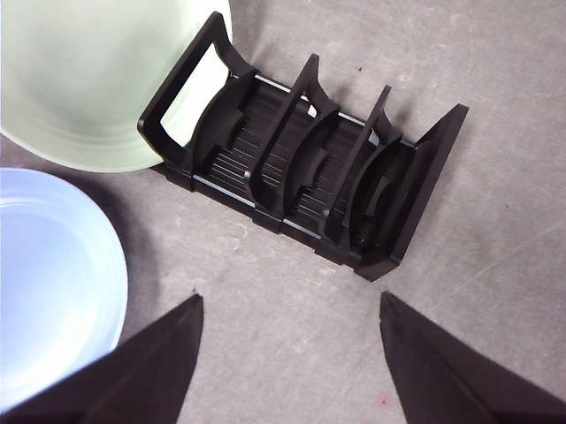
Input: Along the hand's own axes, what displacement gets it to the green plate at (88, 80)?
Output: left 14.1 centimeters / up 5.6 centimeters / forward 19.0 centimeters
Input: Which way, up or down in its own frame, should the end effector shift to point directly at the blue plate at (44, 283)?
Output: down
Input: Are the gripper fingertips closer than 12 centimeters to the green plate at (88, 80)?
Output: nope
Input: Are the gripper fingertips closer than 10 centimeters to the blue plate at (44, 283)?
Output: nope
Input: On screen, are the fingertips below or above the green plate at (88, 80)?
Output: below
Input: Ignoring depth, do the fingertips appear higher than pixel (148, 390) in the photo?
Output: yep
